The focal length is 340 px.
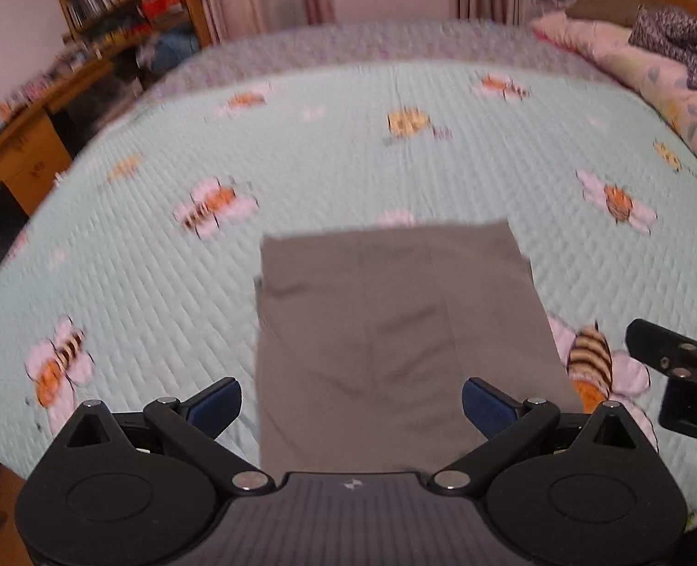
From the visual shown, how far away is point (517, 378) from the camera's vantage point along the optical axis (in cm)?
23.8

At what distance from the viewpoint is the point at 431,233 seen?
33.9cm

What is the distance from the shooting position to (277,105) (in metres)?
0.648

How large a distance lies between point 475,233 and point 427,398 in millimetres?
180

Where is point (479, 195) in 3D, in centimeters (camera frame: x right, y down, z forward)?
(16.2, -11.1, 39.9)

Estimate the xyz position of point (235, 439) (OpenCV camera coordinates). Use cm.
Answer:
(-9.6, 13.0, 25.6)

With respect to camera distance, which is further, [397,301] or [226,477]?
[397,301]

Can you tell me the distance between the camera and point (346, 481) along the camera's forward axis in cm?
5.9

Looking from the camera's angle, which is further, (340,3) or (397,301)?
(340,3)

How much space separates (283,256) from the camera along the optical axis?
1.108ft

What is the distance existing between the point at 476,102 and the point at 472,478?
68.0 cm

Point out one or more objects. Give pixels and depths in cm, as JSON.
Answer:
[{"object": "pale green bee-print bedspread", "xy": [348, 165], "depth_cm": 46.5}, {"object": "grey garment", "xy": [394, 331], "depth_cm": 27.5}]

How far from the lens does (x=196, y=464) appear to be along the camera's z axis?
0.063 metres

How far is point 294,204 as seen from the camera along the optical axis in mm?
426

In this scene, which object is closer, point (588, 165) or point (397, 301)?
point (397, 301)

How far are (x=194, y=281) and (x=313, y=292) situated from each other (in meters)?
0.153

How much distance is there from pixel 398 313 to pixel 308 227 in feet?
0.551

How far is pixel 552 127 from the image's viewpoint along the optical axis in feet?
1.642
